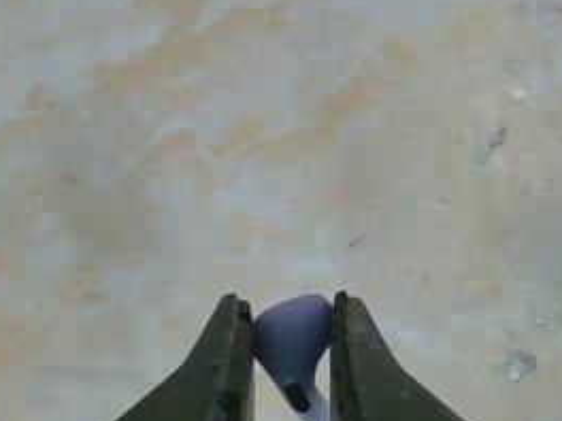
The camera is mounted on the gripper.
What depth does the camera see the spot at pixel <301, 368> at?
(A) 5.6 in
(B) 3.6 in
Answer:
A
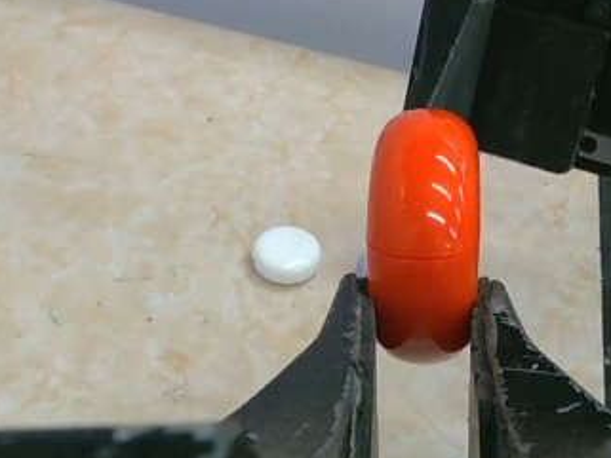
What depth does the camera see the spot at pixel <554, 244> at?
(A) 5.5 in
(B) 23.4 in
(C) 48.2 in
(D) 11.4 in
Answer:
B
